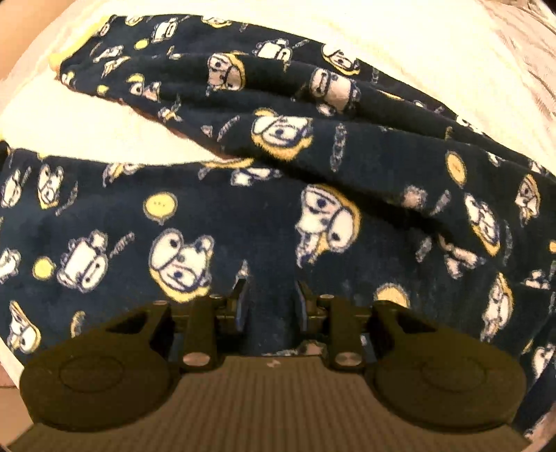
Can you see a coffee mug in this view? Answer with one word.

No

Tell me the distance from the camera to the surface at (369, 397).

It's roughly 4.6cm from the lens.

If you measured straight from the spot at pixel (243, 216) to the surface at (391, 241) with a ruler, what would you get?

Approximately 12.1cm.

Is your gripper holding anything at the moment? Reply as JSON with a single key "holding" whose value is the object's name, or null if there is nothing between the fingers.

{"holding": null}

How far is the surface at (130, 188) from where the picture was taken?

It's about 20.6cm away.

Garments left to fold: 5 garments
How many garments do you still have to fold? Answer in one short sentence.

There are 5 garments left to fold.

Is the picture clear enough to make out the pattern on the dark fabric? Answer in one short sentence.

Yes, the image is clear enough to see the cartoon animal faces printed on the fabric.

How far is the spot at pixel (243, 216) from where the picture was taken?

The camera is 20.1cm from the spot at pixel (243, 216).

